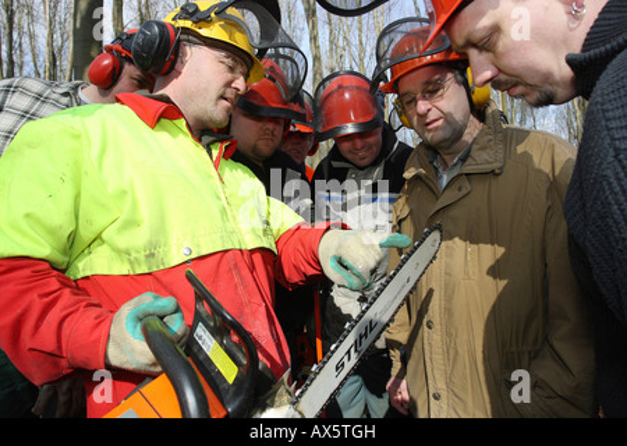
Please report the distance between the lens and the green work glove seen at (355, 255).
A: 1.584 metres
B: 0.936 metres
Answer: B
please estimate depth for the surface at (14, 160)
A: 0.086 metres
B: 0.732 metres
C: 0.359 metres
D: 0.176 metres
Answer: B
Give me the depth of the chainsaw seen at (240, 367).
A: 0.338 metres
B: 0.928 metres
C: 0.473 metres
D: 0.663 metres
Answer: D
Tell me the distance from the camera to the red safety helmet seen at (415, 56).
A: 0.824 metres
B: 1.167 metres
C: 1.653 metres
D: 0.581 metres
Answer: B
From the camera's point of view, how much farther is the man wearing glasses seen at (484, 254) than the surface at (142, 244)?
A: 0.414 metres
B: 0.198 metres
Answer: B
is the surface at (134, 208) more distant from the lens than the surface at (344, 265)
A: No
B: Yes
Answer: A
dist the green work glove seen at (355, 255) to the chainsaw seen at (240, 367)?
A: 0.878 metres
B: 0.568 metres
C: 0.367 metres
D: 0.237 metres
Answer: C
